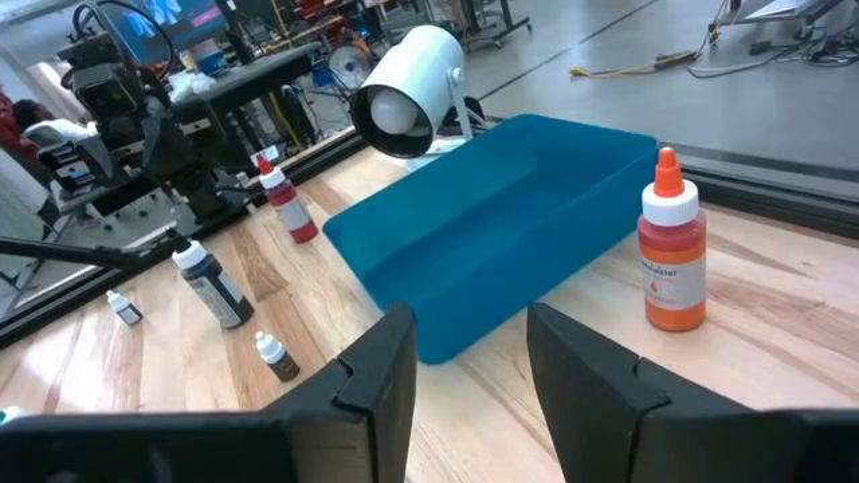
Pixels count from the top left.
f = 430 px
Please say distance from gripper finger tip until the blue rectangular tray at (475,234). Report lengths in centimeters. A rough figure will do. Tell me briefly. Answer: 34cm.
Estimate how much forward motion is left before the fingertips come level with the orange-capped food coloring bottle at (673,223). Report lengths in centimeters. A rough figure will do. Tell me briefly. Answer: 13cm or so.
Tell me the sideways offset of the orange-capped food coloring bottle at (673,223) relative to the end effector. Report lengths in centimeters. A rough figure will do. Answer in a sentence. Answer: It comes to 12cm to the right.
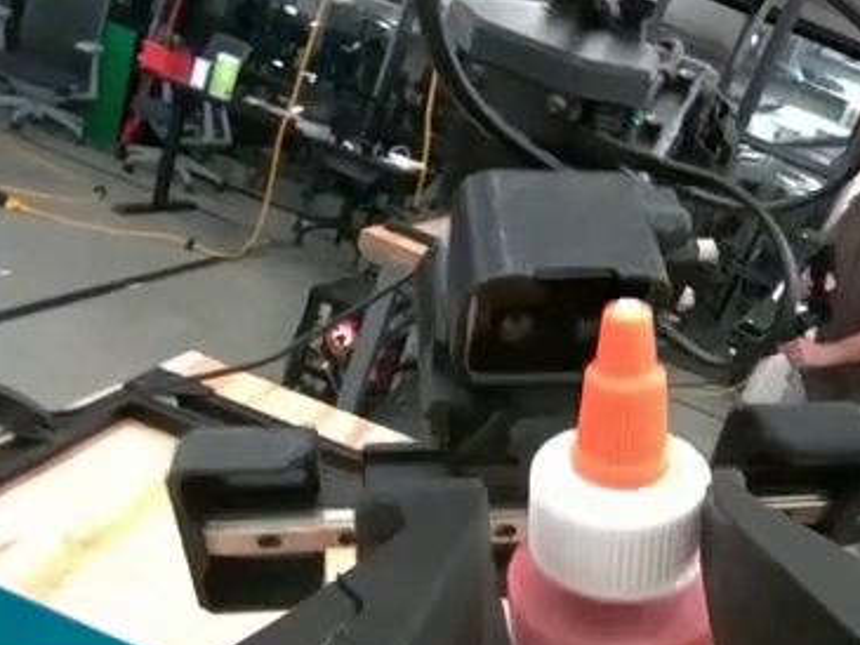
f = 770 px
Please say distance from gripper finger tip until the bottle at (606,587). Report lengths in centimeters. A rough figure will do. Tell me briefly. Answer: 1cm.
